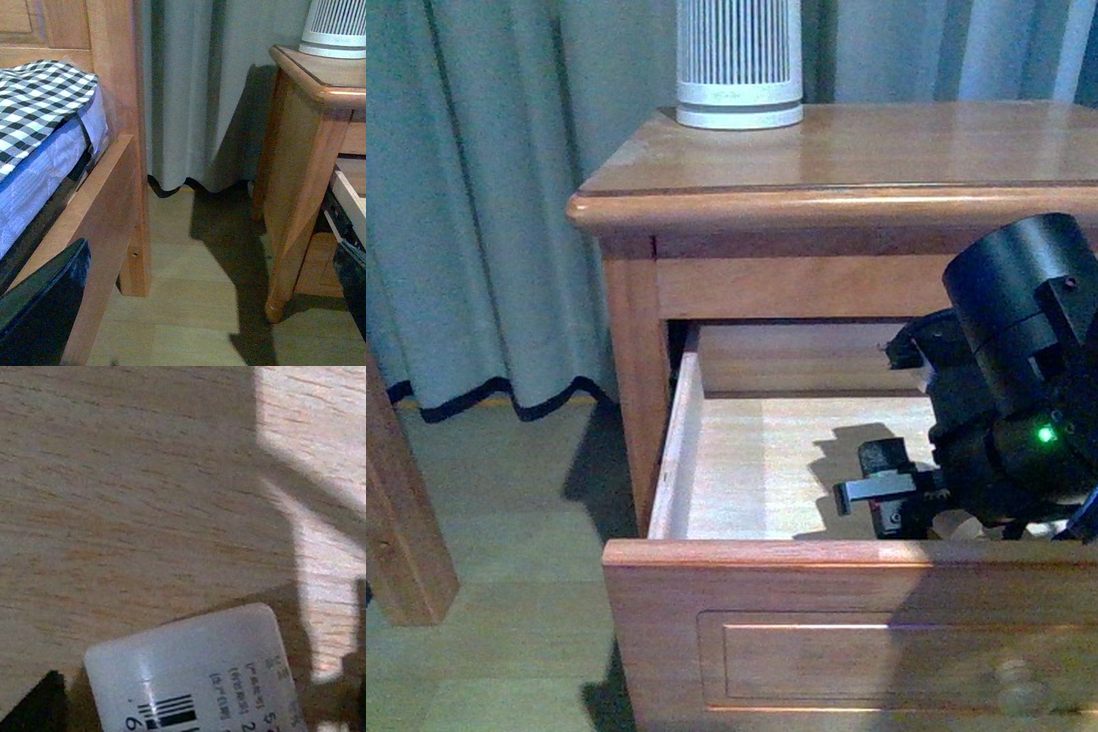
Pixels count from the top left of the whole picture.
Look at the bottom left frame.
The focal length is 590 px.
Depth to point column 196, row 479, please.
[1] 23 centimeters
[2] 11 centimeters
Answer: [2]
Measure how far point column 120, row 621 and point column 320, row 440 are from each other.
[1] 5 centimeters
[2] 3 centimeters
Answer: [1]
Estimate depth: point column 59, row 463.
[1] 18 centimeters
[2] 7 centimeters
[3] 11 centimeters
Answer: [3]
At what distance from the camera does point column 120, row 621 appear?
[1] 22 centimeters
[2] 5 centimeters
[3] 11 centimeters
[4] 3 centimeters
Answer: [3]
